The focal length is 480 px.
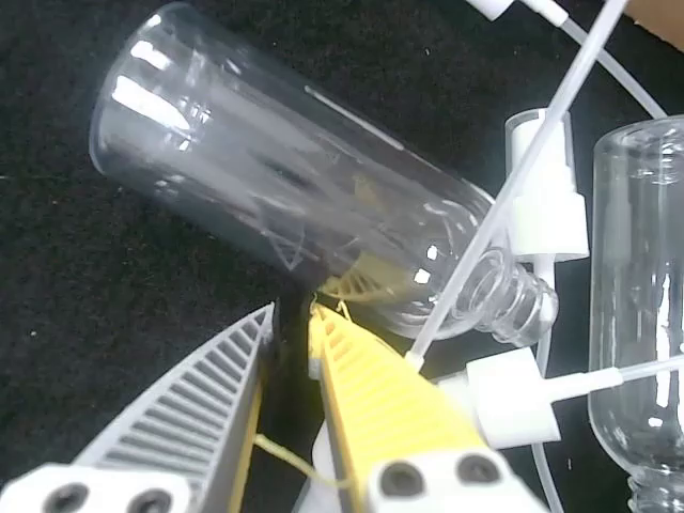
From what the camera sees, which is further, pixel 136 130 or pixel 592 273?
pixel 592 273

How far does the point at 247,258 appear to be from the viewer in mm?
135

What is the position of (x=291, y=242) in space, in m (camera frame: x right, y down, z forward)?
(-0.010, -0.002, 0.119)

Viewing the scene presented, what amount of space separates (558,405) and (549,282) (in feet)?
0.14

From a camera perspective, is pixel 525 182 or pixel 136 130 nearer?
pixel 136 130

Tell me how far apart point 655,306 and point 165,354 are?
129mm

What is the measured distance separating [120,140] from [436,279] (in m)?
0.08

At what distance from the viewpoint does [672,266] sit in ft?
0.41

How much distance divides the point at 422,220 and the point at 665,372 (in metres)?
0.07

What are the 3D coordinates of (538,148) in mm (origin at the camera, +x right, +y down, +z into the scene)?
(57, -28, 134)

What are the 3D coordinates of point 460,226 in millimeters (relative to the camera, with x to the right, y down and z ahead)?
(32, -6, 120)

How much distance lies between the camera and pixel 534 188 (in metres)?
0.13

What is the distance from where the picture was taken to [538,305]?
0.12m

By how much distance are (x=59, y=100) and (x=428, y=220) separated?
0.10 meters

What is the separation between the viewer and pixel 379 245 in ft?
0.39

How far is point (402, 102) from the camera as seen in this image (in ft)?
0.47

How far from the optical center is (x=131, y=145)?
109mm

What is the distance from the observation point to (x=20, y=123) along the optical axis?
128 mm

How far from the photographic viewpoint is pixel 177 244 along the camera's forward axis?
0.13 m

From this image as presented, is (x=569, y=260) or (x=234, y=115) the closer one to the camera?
(x=234, y=115)

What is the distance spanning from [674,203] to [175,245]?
133mm
